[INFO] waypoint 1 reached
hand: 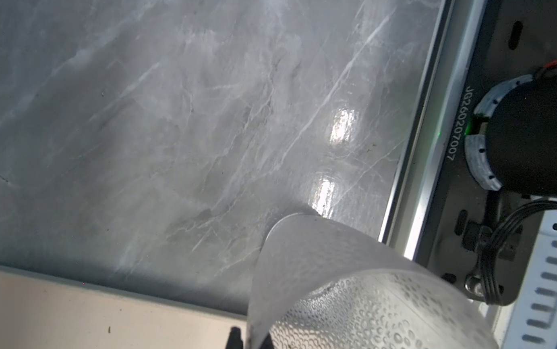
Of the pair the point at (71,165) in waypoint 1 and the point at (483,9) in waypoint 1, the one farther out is the point at (483,9) in waypoint 1.
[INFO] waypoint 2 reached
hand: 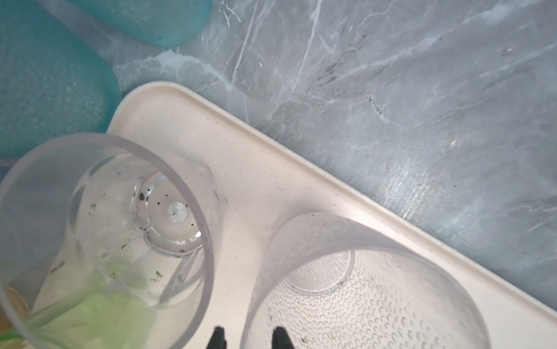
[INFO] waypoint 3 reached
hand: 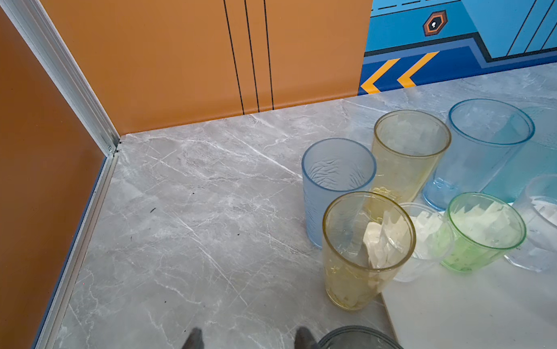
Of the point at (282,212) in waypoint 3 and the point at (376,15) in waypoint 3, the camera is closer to the point at (282,212) in waypoint 3.
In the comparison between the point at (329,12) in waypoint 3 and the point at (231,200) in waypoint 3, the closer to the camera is the point at (231,200) in waypoint 3.
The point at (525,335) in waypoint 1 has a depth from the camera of 20.9 cm.
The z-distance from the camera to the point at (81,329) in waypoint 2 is 10.1 cm.
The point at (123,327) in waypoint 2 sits 10.8 cm from the camera.
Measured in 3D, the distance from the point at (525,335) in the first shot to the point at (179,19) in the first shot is 30.8 cm.
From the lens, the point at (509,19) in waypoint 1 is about 17.8 cm away.
